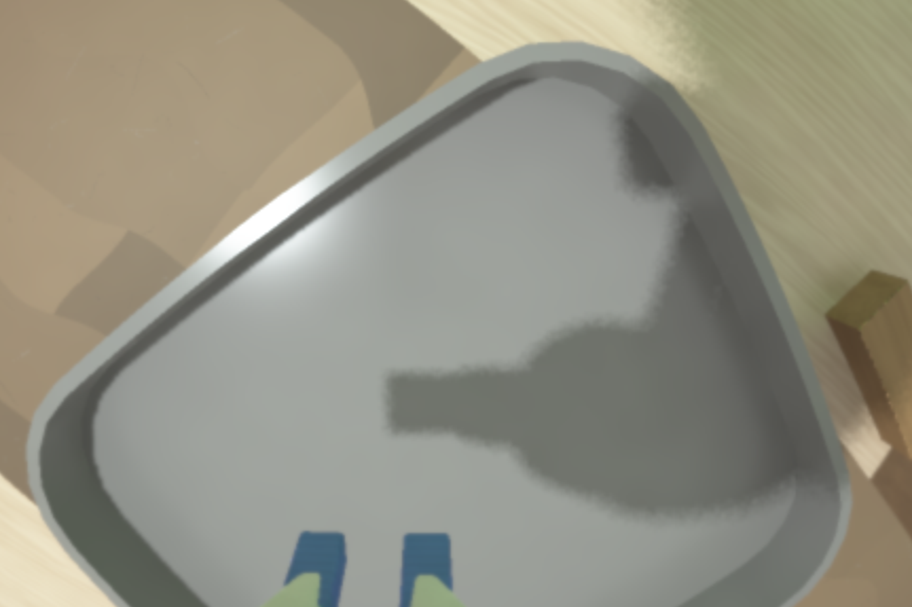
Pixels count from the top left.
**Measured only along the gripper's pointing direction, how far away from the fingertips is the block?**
~0.104 metres

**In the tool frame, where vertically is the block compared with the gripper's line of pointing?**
0.008 metres up

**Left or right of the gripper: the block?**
Right

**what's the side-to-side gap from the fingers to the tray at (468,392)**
0.028 metres to the right

